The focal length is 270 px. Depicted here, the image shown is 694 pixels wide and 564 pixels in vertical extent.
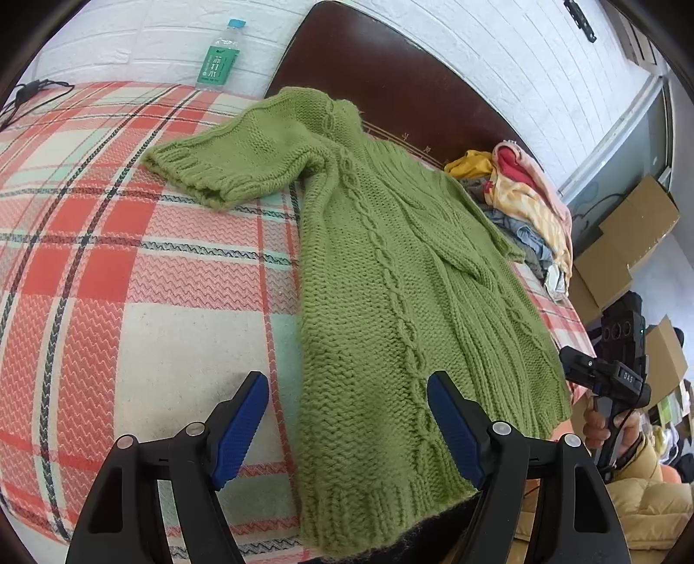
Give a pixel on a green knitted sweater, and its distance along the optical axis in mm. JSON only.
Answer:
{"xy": [389, 269], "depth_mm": 193}

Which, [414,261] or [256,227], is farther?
[414,261]

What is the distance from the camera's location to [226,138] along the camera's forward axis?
0.202 meters

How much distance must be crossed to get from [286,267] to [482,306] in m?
0.171

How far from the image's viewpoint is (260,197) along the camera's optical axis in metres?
0.195

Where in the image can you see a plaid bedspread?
[107,260]

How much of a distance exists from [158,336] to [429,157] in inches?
26.08

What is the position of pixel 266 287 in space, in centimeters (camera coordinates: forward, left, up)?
(15.2, 4.8, 0.8)

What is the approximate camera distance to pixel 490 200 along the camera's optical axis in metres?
0.491

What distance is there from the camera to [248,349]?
0.412 feet

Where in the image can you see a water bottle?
[218,56]

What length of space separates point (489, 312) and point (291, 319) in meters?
0.177

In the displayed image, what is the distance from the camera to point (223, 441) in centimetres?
6.5

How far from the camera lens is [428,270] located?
0.221 m

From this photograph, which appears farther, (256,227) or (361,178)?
(361,178)

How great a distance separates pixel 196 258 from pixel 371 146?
304 millimetres

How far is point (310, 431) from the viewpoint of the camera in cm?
10.4

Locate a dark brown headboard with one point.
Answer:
[389,65]

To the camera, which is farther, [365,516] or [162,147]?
[162,147]

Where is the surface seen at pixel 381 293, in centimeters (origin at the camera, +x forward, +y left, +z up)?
(17.5, -2.2, 0.5)

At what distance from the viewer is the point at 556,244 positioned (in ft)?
1.706
